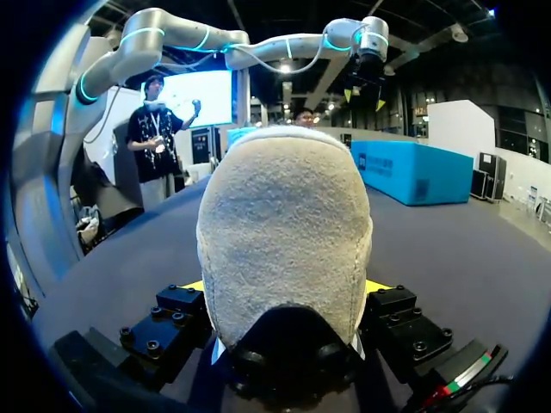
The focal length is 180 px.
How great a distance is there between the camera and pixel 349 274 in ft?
0.20

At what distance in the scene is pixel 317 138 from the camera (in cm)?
6.5

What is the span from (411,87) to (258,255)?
283.62 inches

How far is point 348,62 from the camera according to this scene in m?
3.84

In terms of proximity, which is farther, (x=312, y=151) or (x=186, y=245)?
(x=186, y=245)

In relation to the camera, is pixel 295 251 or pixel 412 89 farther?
pixel 412 89

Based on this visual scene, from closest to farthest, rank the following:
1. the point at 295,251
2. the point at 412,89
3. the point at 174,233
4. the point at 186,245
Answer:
the point at 295,251, the point at 186,245, the point at 174,233, the point at 412,89

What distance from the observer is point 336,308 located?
0.06 meters

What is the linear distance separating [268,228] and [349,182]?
0.114 feet

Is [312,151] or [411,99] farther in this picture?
[411,99]

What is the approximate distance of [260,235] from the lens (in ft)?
0.20

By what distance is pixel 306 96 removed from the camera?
5.52m

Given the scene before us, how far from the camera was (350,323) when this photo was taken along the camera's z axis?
0.199ft

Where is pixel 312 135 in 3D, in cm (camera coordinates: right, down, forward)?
(0.9, -2.9, 6.5)

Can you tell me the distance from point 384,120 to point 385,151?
6498 mm

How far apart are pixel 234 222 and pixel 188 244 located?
0.21 m

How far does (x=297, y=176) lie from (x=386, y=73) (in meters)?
6.52

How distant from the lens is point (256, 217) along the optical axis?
0.203 feet

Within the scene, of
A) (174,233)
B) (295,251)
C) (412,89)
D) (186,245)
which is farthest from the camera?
(412,89)

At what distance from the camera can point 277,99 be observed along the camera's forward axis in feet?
17.06

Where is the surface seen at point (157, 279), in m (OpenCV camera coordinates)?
(-0.145, 0.075, 0.152)

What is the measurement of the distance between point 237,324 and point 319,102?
23.813 ft

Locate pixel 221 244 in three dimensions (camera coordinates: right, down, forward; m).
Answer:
(-0.024, 0.012, 0.063)
